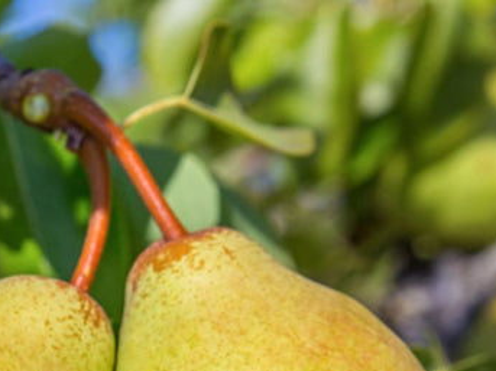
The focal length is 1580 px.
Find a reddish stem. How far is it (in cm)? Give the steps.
Position in the image: (97, 214)
Endpoints: (87, 290), (99, 142)
Apparent size = sqrt((99 - 87)^2 + (290 - 142)^2) = 148 px
Physical size: about 3.6 cm
Depth = focal length * physical size / apparent size = 1580 * 3.6 / 148 = 38.4 cm
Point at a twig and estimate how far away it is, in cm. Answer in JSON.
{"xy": [46, 104], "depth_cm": 38.6}
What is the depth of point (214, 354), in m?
0.342
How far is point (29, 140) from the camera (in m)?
0.435
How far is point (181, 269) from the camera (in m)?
0.365
